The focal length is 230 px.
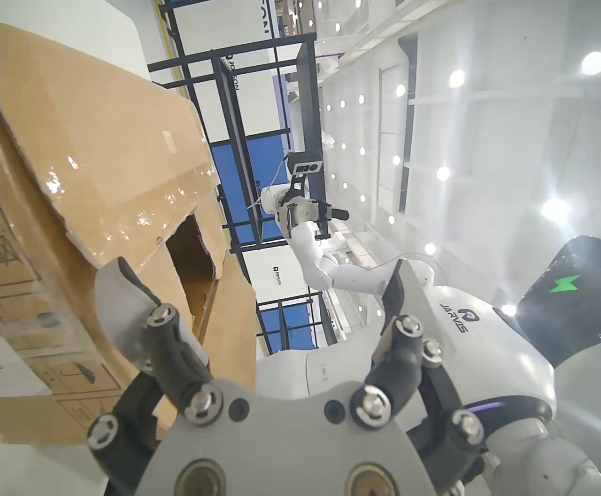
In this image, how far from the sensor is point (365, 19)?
14.255ft

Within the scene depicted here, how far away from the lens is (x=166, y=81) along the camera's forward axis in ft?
6.712

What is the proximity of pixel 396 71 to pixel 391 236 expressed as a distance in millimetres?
3940

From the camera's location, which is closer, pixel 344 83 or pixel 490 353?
pixel 490 353

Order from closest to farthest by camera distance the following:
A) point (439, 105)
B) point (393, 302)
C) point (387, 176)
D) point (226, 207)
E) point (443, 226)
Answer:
point (393, 302), point (226, 207), point (439, 105), point (443, 226), point (387, 176)

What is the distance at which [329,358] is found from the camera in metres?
0.500

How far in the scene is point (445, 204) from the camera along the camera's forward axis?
488.0 centimetres

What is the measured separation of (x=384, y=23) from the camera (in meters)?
3.782

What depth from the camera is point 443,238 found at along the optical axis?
5.122 m

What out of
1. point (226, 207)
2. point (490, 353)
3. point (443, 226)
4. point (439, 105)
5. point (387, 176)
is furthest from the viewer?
point (387, 176)

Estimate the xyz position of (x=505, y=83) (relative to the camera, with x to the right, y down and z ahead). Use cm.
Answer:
(347.6, -267.7, 320.4)

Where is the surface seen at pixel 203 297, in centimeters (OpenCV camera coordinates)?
(-11.6, 6.3, 30.8)

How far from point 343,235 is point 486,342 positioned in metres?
6.601

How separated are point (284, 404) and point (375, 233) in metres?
7.218

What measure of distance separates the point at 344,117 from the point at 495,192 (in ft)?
12.933

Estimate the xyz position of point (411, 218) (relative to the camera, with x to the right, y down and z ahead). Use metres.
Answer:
(3.123, -0.849, 5.580)

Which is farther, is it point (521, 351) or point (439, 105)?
point (439, 105)

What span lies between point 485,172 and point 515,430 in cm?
527.6

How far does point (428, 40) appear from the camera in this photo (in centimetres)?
389.5

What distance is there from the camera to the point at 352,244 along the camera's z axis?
21.793 feet

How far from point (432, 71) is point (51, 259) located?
19.722ft

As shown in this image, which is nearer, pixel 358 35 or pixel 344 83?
pixel 358 35

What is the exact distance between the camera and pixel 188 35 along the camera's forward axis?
2178 millimetres
